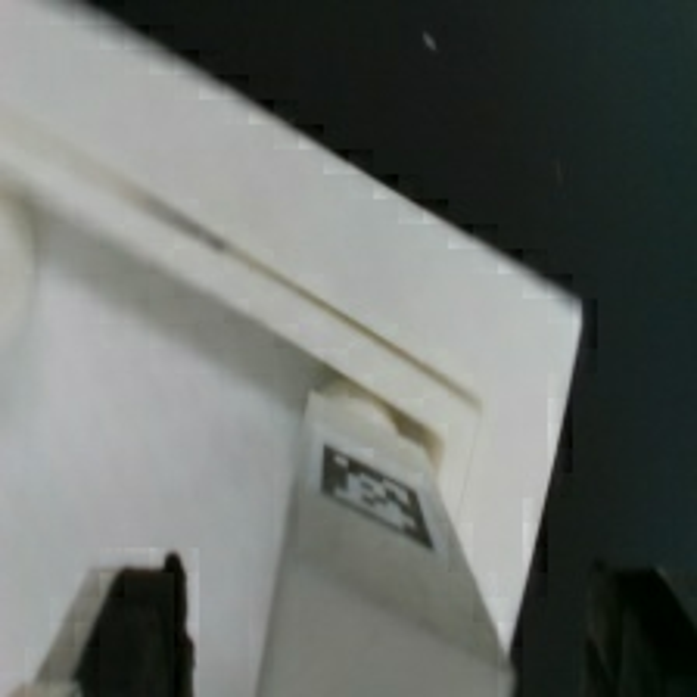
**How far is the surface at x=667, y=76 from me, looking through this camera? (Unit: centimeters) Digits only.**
14.7

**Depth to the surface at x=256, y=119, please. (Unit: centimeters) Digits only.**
12.2

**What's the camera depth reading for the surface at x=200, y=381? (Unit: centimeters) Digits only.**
15.1

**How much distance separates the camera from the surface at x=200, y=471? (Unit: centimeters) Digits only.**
15.2

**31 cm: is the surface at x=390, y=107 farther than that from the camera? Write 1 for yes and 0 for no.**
0

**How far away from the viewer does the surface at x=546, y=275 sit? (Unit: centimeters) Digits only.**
15.1

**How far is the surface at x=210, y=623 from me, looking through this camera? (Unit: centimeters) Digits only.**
15.5

